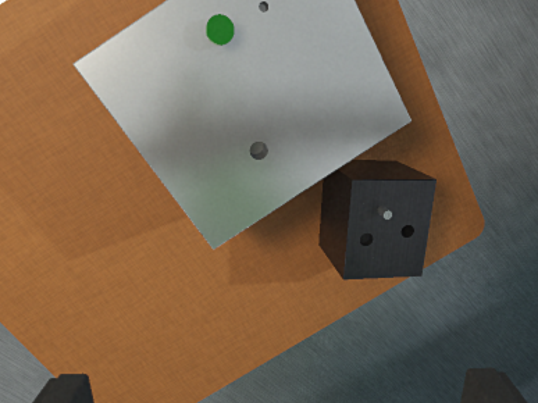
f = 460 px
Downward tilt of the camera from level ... 72 degrees
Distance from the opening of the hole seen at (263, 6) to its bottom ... 8 millimeters
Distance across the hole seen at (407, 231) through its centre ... 8 millimeters
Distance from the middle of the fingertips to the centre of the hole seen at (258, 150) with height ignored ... 33 millimeters
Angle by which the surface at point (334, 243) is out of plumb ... 0 degrees
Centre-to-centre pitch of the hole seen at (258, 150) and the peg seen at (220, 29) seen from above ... 55 millimeters
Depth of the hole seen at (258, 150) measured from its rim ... 15 millimeters
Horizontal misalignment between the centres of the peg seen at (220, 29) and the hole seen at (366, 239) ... 136 millimeters
